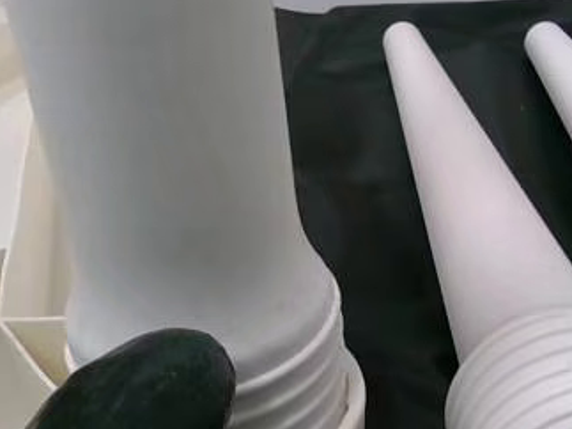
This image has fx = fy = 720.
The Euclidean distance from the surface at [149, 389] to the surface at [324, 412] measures 5.5 centimetres.
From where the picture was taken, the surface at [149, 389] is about 7.8 centimetres away.
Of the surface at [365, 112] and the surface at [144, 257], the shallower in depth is the surface at [144, 257].
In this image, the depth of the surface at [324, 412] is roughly 12.6 centimetres.
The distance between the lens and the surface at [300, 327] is 11.8 centimetres.
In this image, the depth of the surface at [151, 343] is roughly 9.1 centimetres.
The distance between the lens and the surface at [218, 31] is 9.5 centimetres.
